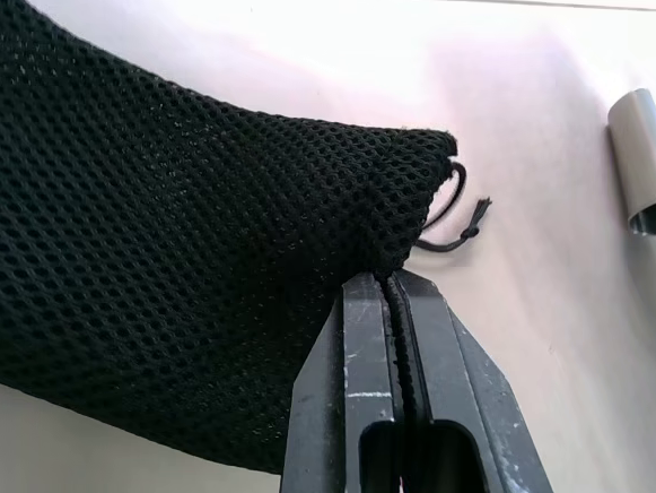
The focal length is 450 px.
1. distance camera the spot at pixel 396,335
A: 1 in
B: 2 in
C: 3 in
C
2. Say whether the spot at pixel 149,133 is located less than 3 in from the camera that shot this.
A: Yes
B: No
B
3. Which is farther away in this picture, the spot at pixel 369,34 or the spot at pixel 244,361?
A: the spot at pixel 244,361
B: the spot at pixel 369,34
B
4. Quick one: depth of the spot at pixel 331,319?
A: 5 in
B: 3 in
B
